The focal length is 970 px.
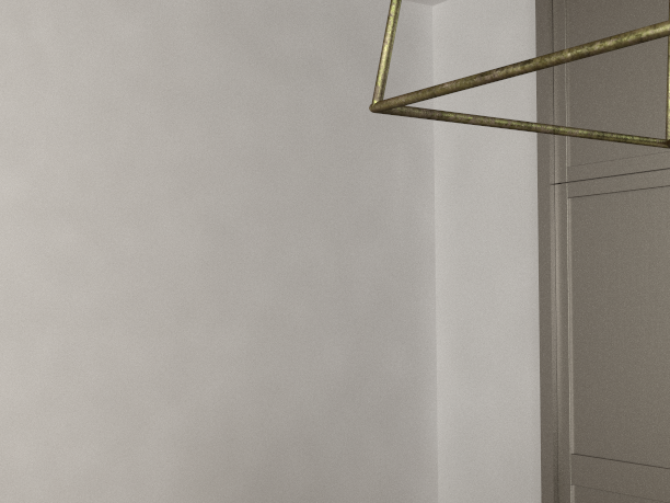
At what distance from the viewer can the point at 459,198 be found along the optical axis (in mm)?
4011

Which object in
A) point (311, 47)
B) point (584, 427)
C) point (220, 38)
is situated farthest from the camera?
point (311, 47)

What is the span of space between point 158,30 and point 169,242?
737mm

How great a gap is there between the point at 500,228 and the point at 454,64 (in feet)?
2.38

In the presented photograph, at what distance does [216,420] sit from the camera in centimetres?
343

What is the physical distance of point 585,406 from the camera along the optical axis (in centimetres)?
286

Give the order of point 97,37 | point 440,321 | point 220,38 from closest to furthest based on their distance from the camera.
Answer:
point 97,37
point 220,38
point 440,321

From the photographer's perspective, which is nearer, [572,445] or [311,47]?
[572,445]

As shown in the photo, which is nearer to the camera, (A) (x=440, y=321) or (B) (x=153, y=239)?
(B) (x=153, y=239)

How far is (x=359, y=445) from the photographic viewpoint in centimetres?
382

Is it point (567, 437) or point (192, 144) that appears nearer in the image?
point (567, 437)

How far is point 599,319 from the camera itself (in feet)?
9.30

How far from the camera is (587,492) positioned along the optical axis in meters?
2.85

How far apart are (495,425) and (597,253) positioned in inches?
46.8

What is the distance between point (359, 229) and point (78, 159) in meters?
1.20

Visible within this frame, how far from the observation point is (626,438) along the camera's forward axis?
9.02 ft

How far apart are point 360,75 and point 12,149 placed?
1.48 meters

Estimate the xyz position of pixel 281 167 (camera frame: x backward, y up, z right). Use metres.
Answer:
(-3.66, 0.32, -0.20)

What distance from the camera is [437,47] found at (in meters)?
4.13

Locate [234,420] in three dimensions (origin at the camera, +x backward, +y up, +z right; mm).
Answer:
(-3479, -611, -362)

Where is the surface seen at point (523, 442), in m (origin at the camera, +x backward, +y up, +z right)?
(-3.70, -0.72, 0.71)

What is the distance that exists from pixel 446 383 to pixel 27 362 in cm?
177

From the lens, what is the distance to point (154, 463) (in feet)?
10.7
